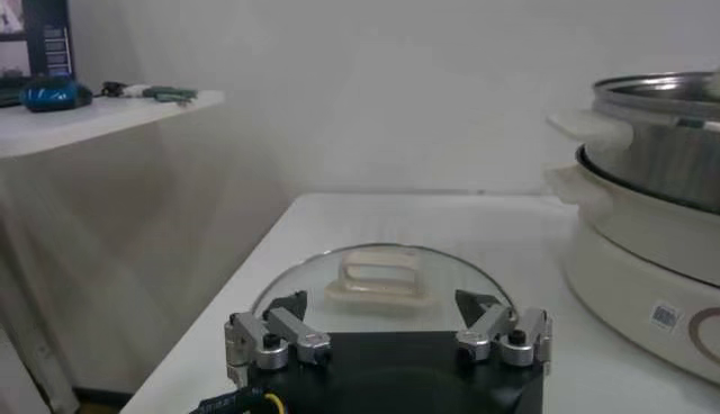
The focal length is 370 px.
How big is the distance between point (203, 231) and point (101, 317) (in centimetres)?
46.2

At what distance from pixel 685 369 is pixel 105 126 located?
0.58m

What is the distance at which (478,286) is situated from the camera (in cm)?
42.9

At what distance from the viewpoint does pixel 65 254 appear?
3.033 ft

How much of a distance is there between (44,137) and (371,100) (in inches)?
18.52

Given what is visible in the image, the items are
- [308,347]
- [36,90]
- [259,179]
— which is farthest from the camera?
[259,179]

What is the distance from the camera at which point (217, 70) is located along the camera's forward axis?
68.5 centimetres

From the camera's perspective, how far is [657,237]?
0.29 meters

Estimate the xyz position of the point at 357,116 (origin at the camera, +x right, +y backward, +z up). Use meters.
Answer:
(-0.012, -0.677, 0.172)

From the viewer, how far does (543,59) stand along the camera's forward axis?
589mm

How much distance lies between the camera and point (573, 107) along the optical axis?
2.009ft

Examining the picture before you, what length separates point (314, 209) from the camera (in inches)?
26.12

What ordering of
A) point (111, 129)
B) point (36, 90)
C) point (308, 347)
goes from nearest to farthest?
point (308, 347) → point (111, 129) → point (36, 90)

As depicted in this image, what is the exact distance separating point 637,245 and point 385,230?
33.5cm

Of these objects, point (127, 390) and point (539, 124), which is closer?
point (539, 124)

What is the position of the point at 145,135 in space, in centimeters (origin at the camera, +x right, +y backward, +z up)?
(-45.0, -75.8, 15.5)

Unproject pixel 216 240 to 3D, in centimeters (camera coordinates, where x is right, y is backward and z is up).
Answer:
(-33.2, -83.3, -6.7)

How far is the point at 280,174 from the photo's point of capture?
0.75 metres

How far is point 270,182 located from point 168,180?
234 millimetres

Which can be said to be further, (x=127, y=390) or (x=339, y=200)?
(x=127, y=390)

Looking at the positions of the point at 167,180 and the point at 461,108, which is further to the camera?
the point at 167,180

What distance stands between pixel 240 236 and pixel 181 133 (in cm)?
24.6

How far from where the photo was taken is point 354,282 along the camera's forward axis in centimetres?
38.4
